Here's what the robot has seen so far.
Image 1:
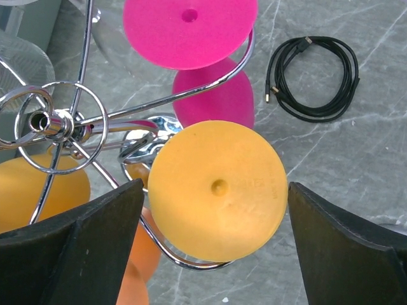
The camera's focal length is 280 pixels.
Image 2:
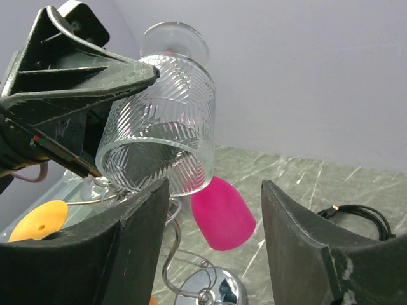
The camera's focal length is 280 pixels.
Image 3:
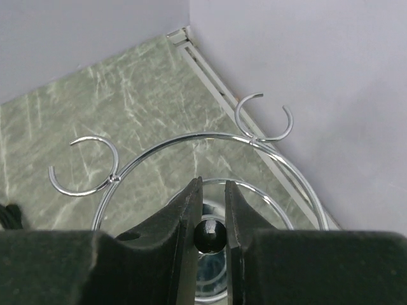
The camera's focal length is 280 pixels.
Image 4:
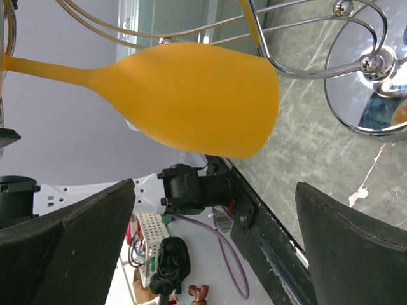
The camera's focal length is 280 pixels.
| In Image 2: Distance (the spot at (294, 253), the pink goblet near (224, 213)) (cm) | 31.5 |
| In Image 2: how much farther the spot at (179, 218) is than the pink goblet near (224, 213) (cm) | 37.5 |
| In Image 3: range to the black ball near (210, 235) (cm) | 10.8 |
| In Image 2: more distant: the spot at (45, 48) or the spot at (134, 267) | spot at (45, 48) |
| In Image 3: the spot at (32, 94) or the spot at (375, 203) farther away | spot at (32, 94) |
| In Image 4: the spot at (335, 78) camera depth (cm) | 30.5 |
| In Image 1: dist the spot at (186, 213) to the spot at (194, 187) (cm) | 1.5 |
